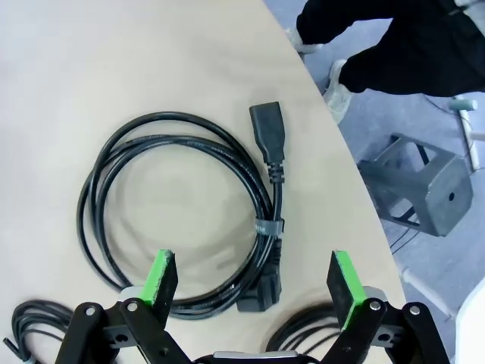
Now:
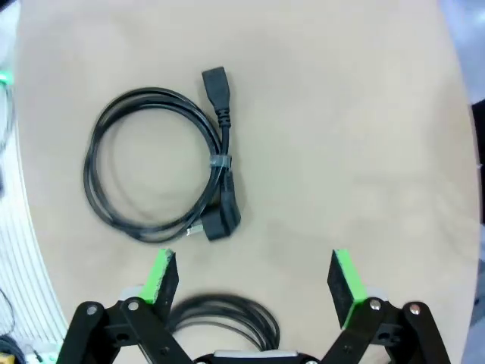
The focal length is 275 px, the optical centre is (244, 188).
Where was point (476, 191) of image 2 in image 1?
[284, 65]
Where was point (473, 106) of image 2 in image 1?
out of view
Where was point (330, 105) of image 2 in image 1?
[21, 74]
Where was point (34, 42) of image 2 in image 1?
out of view
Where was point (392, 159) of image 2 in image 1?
[100, 89]
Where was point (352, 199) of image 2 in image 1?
[71, 162]
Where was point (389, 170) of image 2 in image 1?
[101, 104]
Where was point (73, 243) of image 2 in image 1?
out of view
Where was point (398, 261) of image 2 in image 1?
[173, 214]
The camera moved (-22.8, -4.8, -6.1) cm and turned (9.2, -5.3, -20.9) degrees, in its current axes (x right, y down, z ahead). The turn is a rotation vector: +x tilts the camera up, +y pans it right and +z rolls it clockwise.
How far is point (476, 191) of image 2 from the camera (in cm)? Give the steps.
In image 1: (284, 65)
Lens distortion: too large to triangulate
Depth ≈ 26.9 cm
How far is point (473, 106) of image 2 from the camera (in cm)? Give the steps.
In image 1: out of view, so can't triangulate
Depth ≈ 26.5 cm
